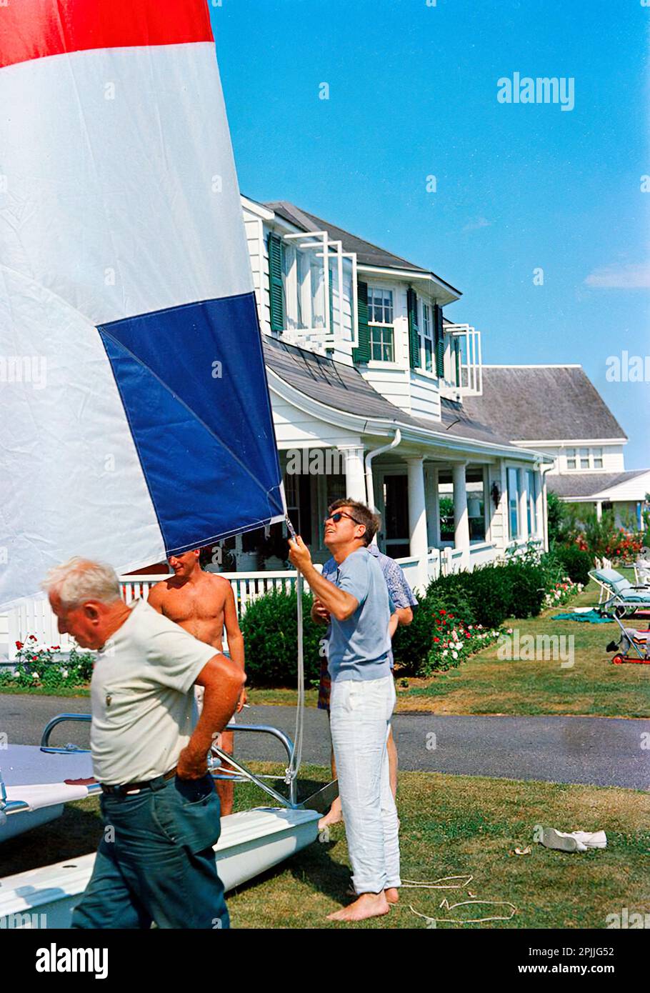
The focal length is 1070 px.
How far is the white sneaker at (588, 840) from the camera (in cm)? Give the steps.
Edges: (574, 839), (606, 838)
Real size parallel to the image plane ≈ 18.9 cm
Apparent size = √((606 - 574)² + (839 - 838)²) = 32 px
Distance = focal length · real size / apparent size = 1070 · 18.9 / 32 = 632.0 cm
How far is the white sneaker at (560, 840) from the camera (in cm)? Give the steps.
Edges: (541, 836), (585, 850)
Real size parallel to the image plane ≈ 27.2 cm
Apparent size = √((585 - 541)² + (850 - 836)²) = 46 px
Distance = focal length · real size / apparent size = 1070 · 27.2 / 46 = 632.7 cm
